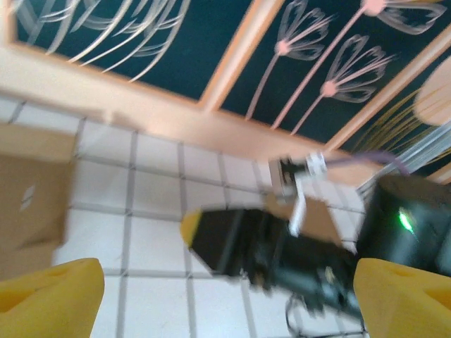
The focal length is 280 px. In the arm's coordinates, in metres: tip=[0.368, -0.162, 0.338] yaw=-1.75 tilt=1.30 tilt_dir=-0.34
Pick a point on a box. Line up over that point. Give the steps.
Box: pixel (36, 163)
Spot straight below the gripper: below the image
Offset right in the image: about -0.160 m
Offset up in the image: about 0.272 m
Image right, in the arm's axes = (cos(yaw), sin(yaw)) = (cos(-1.75), sin(-1.75)) = (-0.178, -0.984)
Image up, in the arm's axes = (-sin(yaw), cos(yaw)) = (0.984, -0.178)
Move = offset right * image right + offset up * image up = -0.160 * (-0.178, -0.984) + 0.272 * (0.984, -0.178) = (0.296, 0.109) m
Goal = tip + move = (0.368, -0.162) + (0.296, 0.109) = (0.664, -0.053) m
Length of the move = sqrt(0.296^2 + 0.109^2) = 0.315 m
Lined up to begin with (within 0.02 m)? 0.315 >= 0.02, so no
